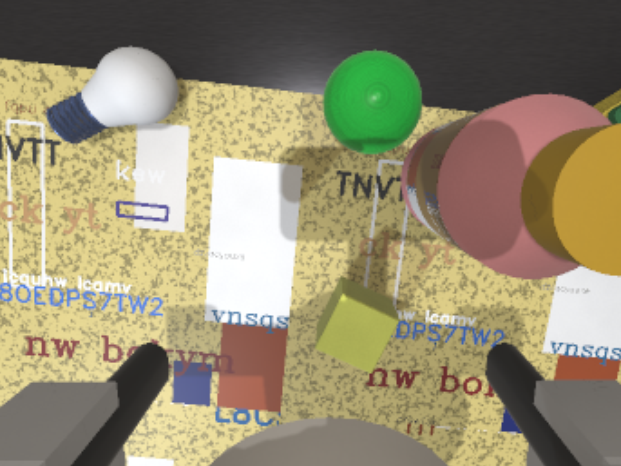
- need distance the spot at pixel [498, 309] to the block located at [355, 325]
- It's about 0.077 metres.
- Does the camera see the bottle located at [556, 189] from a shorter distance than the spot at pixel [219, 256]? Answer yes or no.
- yes
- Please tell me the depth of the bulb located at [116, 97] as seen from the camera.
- The depth is 0.150 metres.
